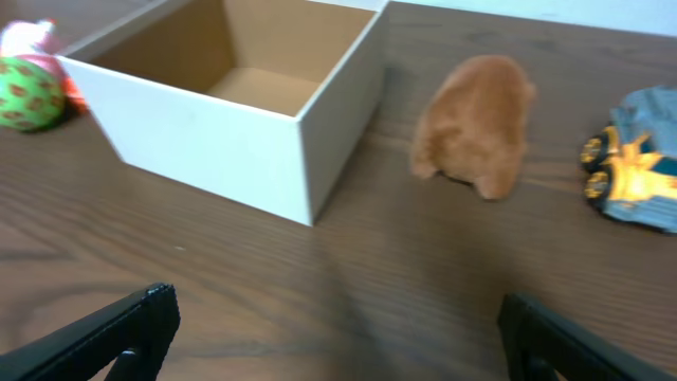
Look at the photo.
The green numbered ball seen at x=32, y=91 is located 14.6 in from the end effector's fingertips.
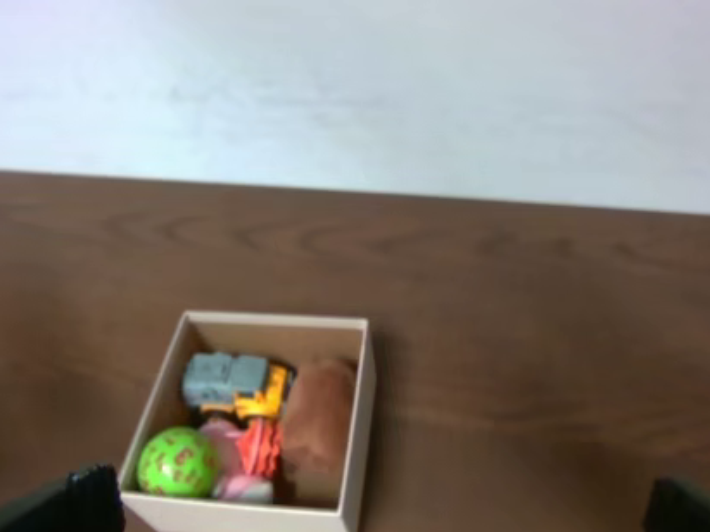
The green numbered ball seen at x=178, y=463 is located 16.0 in from the end effector's fingertips.
